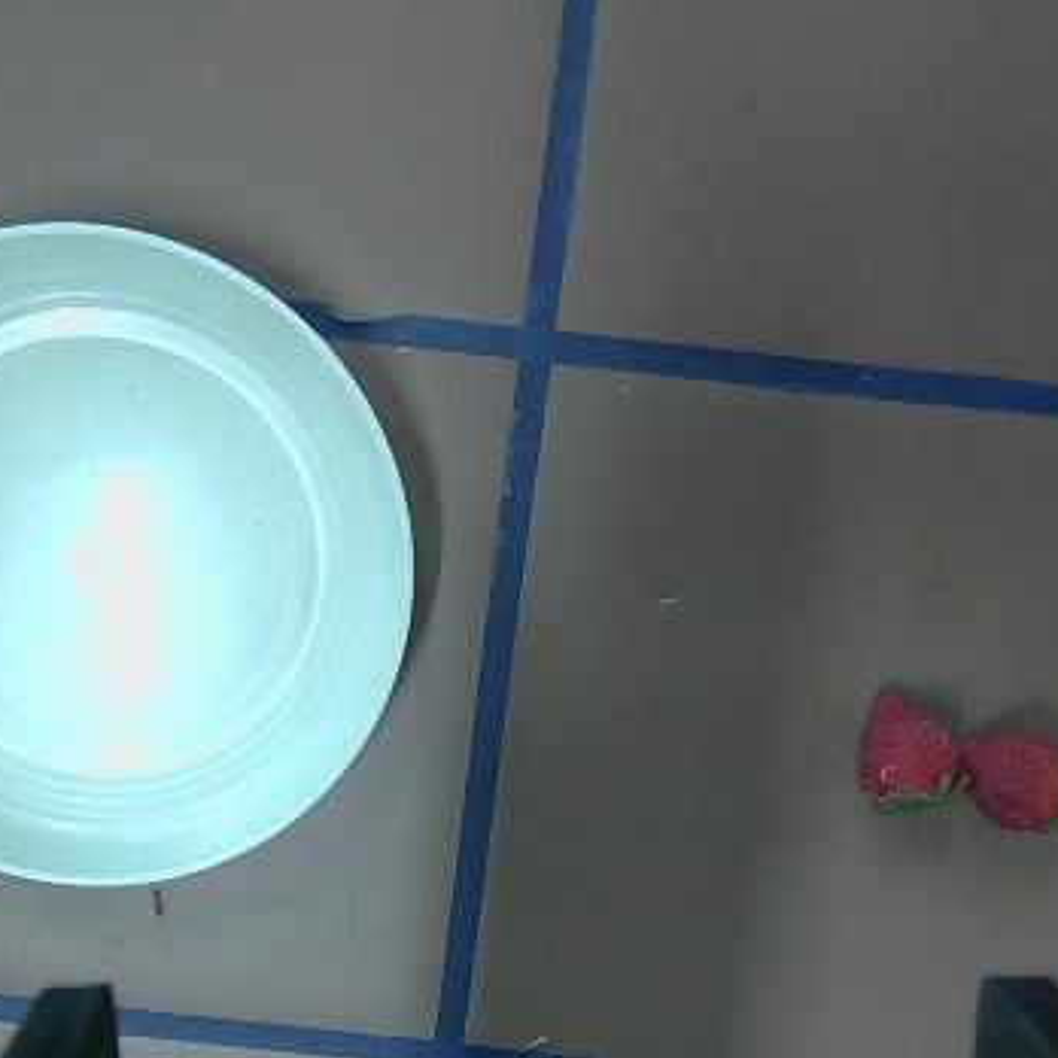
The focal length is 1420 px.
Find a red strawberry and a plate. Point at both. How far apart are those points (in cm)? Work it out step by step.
Red strawberry: at (907, 770), depth ≈ 42.9 cm
Plate: at (83, 518), depth ≈ 43.8 cm
Gap in the image plane ≈ 26.3 cm
Depth gap = 43.8 - 42.9 = 0.9 cm
Straight-line distance = √(gap in the image plane² + depth gap²) = √(26.3² + 0.9²) = 26.3 cm
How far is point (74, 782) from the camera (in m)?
0.453
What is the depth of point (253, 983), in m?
0.478
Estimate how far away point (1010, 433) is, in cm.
43.4
